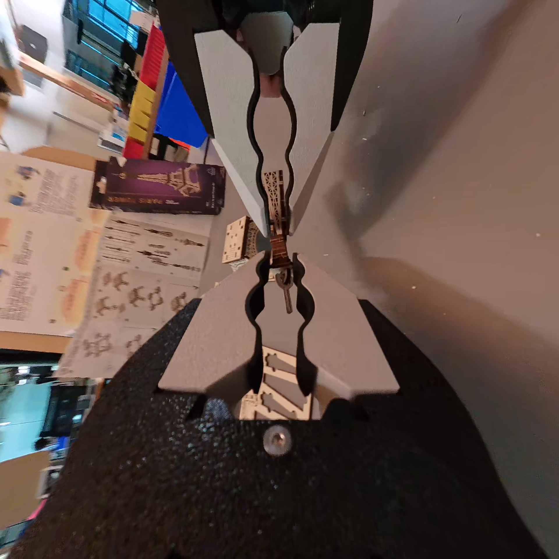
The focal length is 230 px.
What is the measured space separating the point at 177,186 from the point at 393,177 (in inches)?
14.21

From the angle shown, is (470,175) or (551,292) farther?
(470,175)

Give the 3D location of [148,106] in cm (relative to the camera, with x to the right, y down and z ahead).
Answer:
(-91.4, -120.8, 163.4)

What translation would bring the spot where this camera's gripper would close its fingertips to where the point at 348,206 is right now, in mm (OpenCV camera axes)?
(57, -45, 39)

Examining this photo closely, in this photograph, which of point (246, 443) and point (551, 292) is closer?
point (246, 443)

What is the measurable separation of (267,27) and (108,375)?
411 millimetres

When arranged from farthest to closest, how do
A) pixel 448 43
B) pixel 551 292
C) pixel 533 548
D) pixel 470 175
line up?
pixel 448 43
pixel 470 175
pixel 551 292
pixel 533 548

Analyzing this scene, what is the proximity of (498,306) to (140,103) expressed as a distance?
7.216 ft

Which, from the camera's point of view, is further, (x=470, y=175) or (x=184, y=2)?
(x=470, y=175)

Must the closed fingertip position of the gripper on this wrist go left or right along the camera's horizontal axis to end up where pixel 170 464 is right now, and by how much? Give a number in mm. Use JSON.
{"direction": "left", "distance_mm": 21}

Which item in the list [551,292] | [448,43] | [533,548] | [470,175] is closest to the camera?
[533,548]

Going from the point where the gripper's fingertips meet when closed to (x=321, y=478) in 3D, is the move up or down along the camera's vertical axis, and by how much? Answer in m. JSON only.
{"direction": "down", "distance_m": 0.052}

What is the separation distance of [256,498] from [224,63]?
15.7 cm

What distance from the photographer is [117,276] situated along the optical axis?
1.251 ft

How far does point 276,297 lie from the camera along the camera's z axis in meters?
0.246

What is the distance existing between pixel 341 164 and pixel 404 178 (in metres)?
0.066

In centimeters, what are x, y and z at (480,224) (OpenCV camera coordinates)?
(10.5, -2.9, 12.2)

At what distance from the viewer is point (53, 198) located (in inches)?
15.73

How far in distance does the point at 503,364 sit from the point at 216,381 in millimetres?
126

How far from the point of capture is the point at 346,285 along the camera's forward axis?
180 millimetres

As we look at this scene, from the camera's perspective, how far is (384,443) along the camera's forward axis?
0.049 m

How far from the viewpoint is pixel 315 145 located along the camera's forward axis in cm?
12.6

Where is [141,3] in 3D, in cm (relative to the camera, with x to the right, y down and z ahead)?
(-196.9, -393.6, 334.3)

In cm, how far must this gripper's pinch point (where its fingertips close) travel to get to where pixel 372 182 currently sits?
9.6

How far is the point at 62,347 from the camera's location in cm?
38.0

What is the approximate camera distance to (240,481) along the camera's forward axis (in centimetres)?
4.4

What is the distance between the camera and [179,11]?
10.1 centimetres
